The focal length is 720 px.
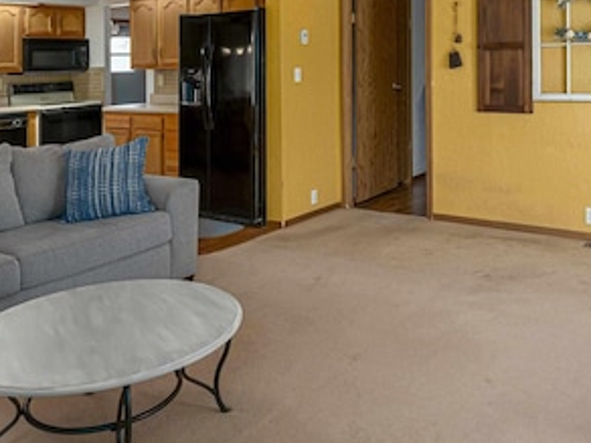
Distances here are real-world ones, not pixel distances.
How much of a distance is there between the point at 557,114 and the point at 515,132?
36cm

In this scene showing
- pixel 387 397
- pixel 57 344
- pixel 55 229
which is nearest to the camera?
pixel 57 344

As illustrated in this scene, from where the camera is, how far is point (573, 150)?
5.31 meters

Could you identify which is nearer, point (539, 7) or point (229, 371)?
point (229, 371)

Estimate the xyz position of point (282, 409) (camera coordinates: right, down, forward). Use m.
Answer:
(-0.05, 0.72, 2.81)

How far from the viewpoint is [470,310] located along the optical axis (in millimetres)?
3866

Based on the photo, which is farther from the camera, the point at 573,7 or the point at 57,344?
the point at 573,7

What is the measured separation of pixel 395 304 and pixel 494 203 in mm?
2154

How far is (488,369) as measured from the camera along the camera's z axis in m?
3.14

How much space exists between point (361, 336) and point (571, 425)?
3.72 ft

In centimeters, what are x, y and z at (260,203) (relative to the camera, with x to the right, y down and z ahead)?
(-29, -15, 594)

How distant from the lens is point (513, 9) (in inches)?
213

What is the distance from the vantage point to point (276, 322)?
3730 millimetres

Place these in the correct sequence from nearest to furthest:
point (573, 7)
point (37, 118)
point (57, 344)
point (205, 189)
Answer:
point (57, 344) < point (573, 7) < point (205, 189) < point (37, 118)

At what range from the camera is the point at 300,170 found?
19.8 feet

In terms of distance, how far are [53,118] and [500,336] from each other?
6013 mm

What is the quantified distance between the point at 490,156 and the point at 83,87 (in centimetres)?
521

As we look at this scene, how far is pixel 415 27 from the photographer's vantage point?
797cm

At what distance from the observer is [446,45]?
585 centimetres

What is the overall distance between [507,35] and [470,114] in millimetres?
681

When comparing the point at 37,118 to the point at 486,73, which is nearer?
the point at 486,73

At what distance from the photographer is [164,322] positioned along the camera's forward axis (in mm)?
2549

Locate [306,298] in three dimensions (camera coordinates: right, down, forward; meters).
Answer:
(0.07, 0.43, 4.11)
